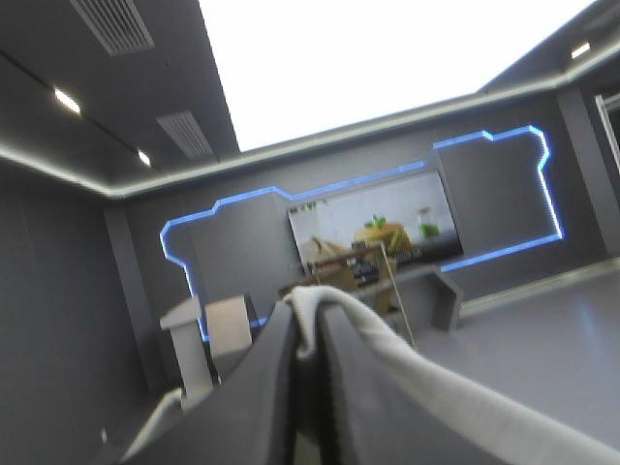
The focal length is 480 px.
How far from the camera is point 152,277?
412.6 centimetres

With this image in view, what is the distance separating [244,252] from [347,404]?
13.208 feet

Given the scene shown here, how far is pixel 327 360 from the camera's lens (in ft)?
0.30

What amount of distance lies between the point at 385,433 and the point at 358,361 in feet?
0.07

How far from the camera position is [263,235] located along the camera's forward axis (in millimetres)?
4049

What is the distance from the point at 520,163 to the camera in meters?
4.36

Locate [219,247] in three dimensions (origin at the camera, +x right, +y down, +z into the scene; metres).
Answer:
(-0.735, 0.330, 4.061)

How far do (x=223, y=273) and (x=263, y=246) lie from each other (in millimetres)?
407

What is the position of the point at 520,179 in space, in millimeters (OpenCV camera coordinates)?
(1940, -262, 4362)

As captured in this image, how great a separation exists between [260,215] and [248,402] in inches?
157.52

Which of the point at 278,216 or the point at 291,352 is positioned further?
the point at 278,216

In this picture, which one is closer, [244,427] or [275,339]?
[244,427]

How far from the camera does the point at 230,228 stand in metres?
4.06

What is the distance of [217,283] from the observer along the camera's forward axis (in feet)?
13.30

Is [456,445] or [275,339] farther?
[275,339]

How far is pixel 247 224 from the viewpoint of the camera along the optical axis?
405.6 cm

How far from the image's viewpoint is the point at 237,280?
13.269 ft
